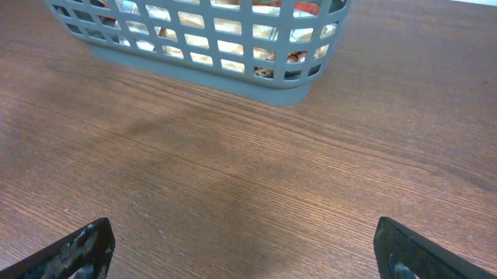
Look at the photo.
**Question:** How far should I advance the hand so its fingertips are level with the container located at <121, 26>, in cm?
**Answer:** 23.1 cm

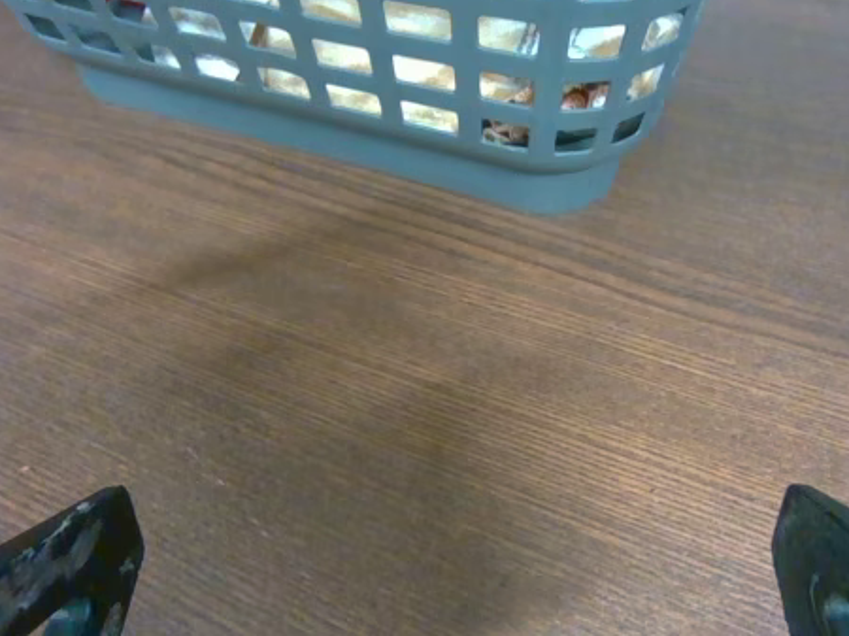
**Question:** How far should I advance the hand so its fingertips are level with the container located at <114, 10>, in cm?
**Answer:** 24.3 cm

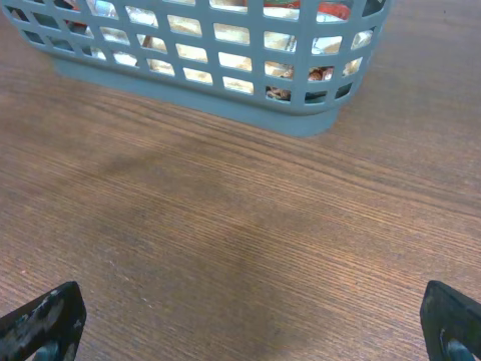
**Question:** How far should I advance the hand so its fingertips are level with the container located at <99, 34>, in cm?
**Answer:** 22.9 cm

